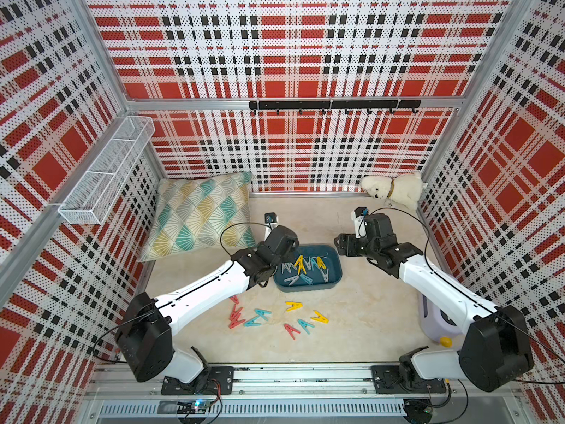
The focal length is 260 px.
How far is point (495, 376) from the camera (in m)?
0.415
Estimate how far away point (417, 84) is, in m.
0.886
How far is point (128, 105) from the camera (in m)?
0.906
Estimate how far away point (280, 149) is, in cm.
111.6
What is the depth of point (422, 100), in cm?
90.6
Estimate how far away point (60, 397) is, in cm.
65.6
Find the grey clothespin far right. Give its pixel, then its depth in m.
(326, 276), 0.953 m
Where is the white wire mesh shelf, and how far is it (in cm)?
(90, 201), 70.1 cm
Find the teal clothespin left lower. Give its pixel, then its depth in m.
(249, 323), 0.848 m
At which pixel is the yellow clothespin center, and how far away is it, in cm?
(294, 305), 88.7 cm
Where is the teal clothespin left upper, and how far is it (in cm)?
(262, 313), 87.6 cm
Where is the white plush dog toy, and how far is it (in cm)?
(406, 189), 115.8 cm
